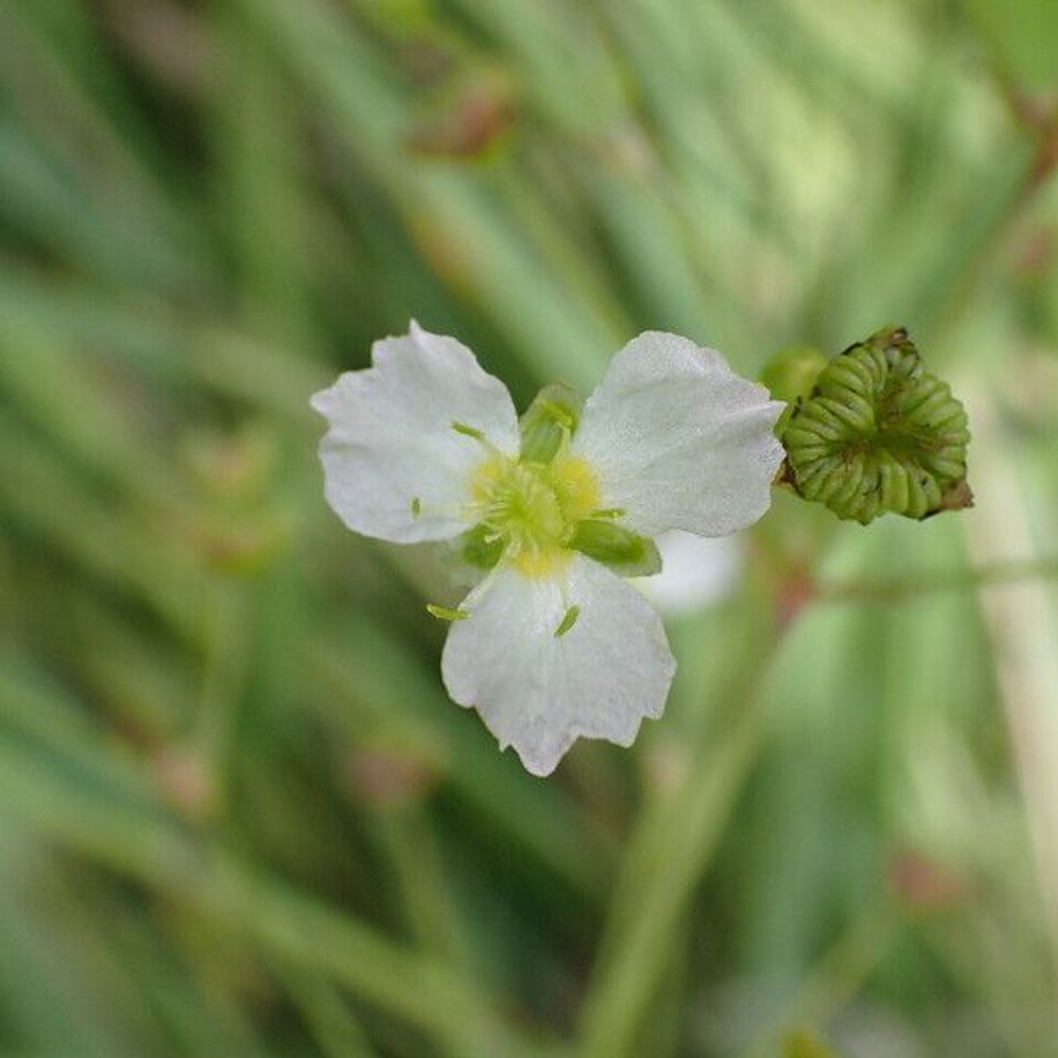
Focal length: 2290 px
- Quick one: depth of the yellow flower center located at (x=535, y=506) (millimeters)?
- 57 mm
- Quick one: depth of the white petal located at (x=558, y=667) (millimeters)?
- 55 mm
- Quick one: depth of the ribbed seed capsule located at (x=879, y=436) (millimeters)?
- 52 mm
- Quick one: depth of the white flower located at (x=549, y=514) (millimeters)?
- 56 mm
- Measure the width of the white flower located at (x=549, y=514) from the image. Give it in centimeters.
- 1 cm
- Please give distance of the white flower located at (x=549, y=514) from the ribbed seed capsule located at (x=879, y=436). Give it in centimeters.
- 1 cm
